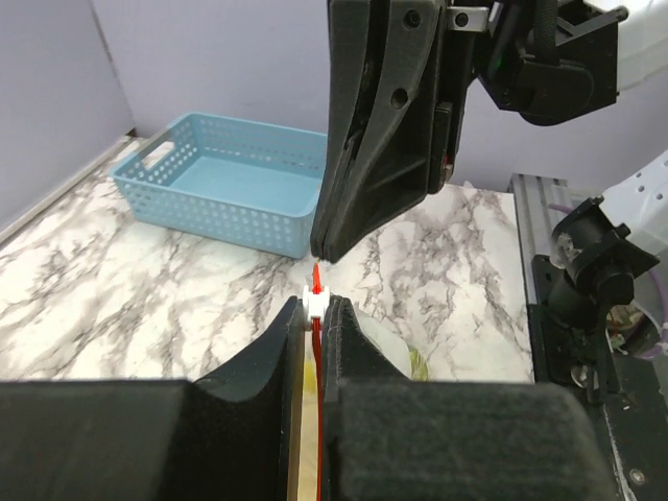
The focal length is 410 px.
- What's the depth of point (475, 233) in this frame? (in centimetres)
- Roughly 61.1 cm from the viewpoint.
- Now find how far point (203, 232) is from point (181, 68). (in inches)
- It comes to 13.8 in.
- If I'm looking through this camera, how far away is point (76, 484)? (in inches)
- Its depth is about 1.1 in.
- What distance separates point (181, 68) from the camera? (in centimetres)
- The camera is 72.7 cm from point (181, 68).
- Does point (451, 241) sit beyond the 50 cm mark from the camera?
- Yes.
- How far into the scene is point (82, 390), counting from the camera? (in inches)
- I'd estimate 1.3 in.
